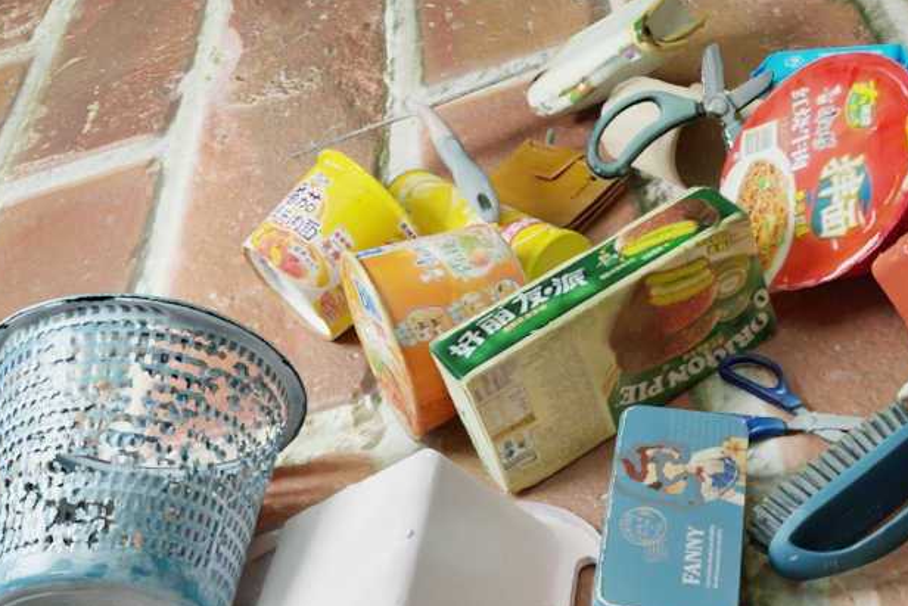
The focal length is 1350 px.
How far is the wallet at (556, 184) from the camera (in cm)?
121.1
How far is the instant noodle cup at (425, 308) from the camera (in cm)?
101.0
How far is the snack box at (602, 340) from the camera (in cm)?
96.2
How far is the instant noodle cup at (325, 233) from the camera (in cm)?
113.6
